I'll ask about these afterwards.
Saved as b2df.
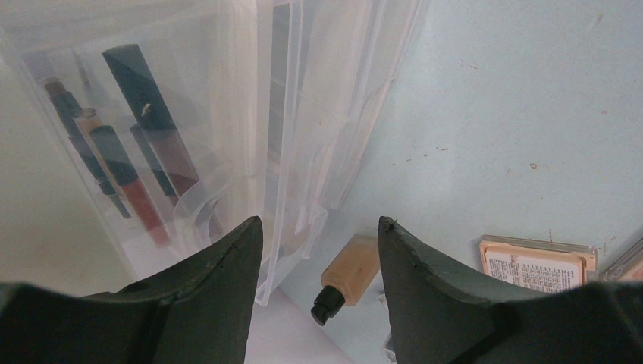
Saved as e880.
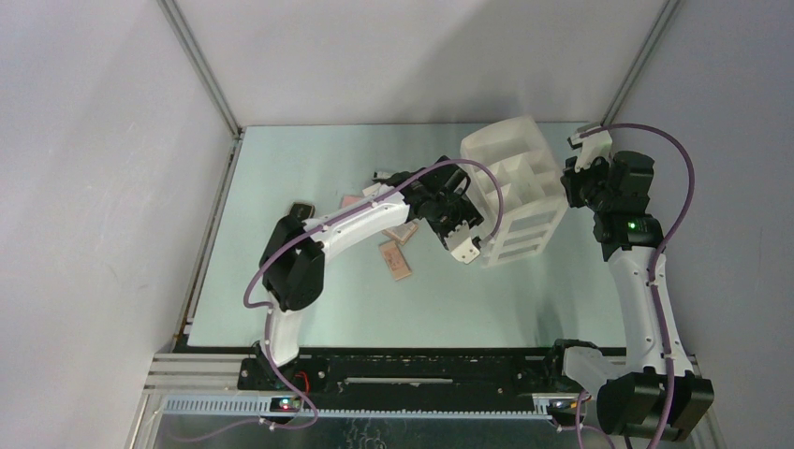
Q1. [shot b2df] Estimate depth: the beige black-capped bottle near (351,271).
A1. 12.2 inches from the camera.

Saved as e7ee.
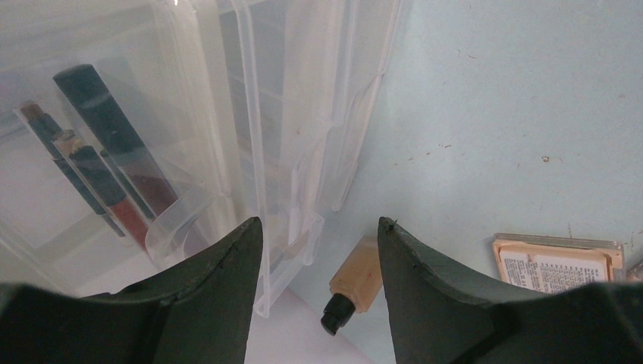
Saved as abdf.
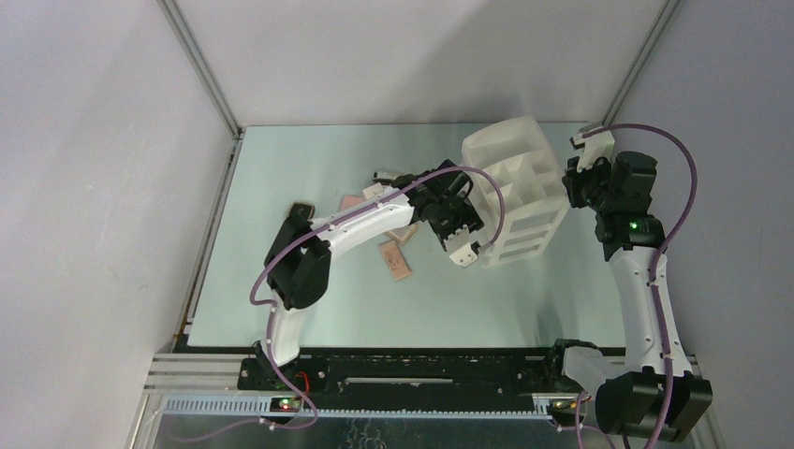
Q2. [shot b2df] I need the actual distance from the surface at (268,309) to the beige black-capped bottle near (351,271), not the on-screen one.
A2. 11.5 inches or so.

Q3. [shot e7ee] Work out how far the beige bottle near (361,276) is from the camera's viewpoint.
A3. Depth: 11.7 inches.

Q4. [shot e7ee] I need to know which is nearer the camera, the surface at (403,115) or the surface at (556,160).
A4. Closer: the surface at (556,160)

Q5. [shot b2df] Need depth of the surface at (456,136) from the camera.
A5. About 9.0 inches.

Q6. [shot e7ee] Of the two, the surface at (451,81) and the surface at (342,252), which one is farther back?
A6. The surface at (342,252) is farther.

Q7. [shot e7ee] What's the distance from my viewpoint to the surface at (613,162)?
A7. The surface at (613,162) sits about 6.7 inches away.

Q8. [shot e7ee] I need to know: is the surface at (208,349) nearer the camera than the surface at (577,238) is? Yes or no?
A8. yes

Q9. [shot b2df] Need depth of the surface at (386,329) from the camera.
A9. 16.9 inches.

